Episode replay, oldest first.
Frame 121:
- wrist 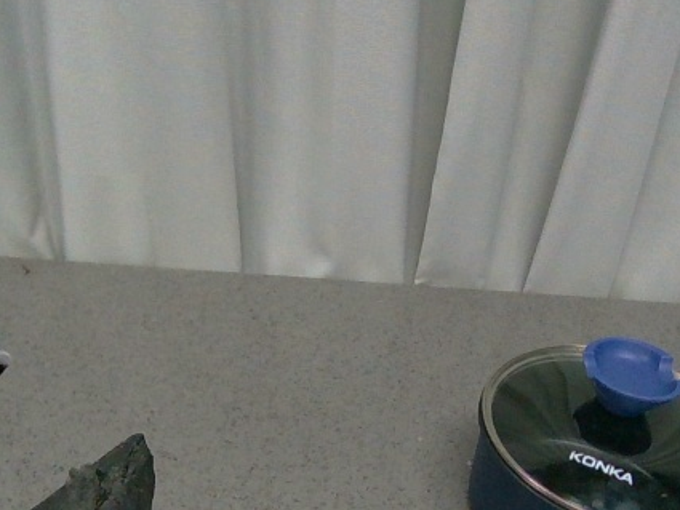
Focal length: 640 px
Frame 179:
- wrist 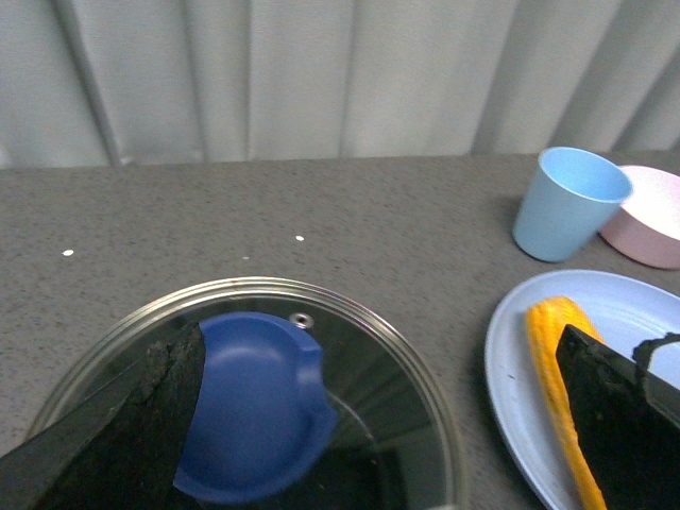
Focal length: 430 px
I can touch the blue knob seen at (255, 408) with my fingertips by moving 1.4 inches left, 1.6 inches down and 0.5 inches forward.
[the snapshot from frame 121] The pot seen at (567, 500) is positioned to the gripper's right.
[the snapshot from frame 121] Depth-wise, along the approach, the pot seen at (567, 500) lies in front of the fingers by 7.2 inches.
